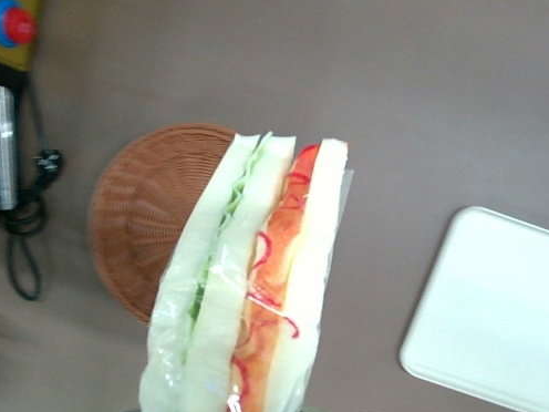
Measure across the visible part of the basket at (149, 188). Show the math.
True size: about 24.6 cm
Edge pixels: (106, 287), (181, 124)
Size in pixels = sqrt((181 - 106)^2 + (287 - 124)^2) = 179 px
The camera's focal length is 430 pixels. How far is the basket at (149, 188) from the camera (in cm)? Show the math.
Distance = focal length * true size / size in pixels = 430 * 24.6 / 179 = 59.1 cm
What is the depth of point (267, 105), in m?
0.604
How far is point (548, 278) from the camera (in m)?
0.617
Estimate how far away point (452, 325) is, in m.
0.633
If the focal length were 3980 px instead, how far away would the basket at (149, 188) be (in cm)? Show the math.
Distance = focal length * true size / size in pixels = 3980 * 24.6 / 179 = 547.0 cm
